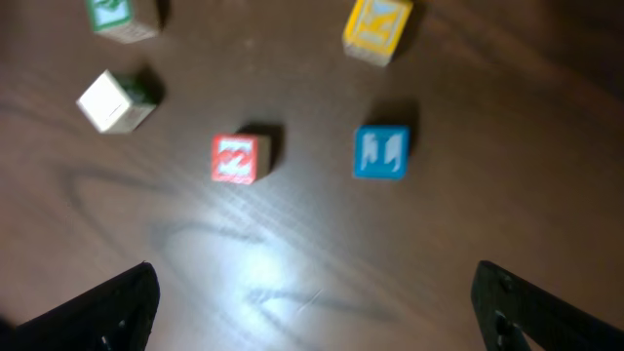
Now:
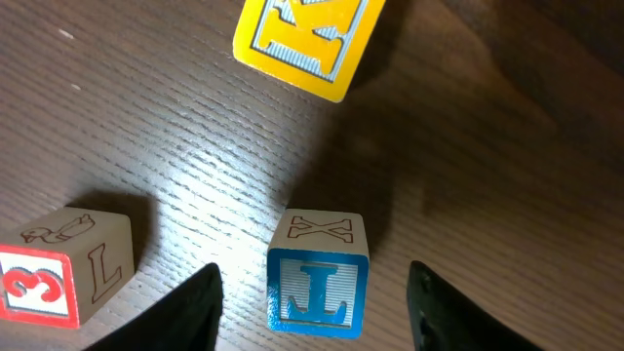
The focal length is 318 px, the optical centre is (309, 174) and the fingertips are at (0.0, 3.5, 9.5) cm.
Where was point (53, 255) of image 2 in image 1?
[247, 139]
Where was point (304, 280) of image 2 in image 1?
[375, 145]
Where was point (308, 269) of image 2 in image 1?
[376, 139]
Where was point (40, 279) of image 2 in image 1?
[238, 153]
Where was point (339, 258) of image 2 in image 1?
[392, 131]
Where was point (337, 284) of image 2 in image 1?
[391, 146]
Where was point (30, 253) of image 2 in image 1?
[236, 139]
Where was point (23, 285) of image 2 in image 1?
[229, 157]
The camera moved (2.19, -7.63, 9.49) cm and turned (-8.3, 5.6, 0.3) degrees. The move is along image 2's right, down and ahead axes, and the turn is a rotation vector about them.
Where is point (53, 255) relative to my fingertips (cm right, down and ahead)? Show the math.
Same point in image 1: (247, 139)
Lens distortion: small
With the camera's turn undone = (247, 139) rotated by (8.3, -5.6, -0.3) degrees = (211, 90)
Disparity in y = 90 - 255 = -165 px
Pixels from centre = 90 - 174 = -84 px
Depth = (focal length × move down - pixels from centre × move ahead) / disparity = (318 × (-7.63) - (-84) × 9.49) / (-165) = (-2426.34 - (-797.16)) / (-165) = -1629.18 / (-165) = 9.9 cm
Right of the camera ≈ -8.1 cm
Down from the camera ≈ 2.6 cm
From the fingertips = (right, down, depth) - fingertips = (-8.1, 2.6, 9.9) - (0.0, 3.5, 9.5) = (-8.1, -0.9, 0.4) cm
Is that point where the fingertips would close? no
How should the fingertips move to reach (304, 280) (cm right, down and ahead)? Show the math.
Same point in image 1: (375, 145)
Lens distortion: small
With the camera's turn undone = (375, 145) rotated by (8.3, -5.6, -0.3) degrees = (344, 98)
Disparity in y = 98 - 280 = -182 px
Pixels from centre = 98 - 174 = -76 px
Depth = (focal length × move down - pixels from centre × move ahead) / disparity = (318 × (-7.63) - (-76) × 9.49) / (-182) = (-2426.34 - (-721.24)) / (-182) = -1705.1 / (-182) = 9.4 cm
Right of the camera = (x - centre x) × depth / focal length = (304 - 309) × 9.4 / 318 = -0.1 cm
Down from the camera = (y - centre y) × depth / focal length = (280 - 174) × 9.4 / 318 = 3.1 cm
From the fingertips = (right, down, depth) - fingertips = (-0.1, 3.1, 9.4) - (0.0, 3.5, 9.5) = (-0.1, -0.4, -0.1) cm
Is that point where the fingertips would close? yes
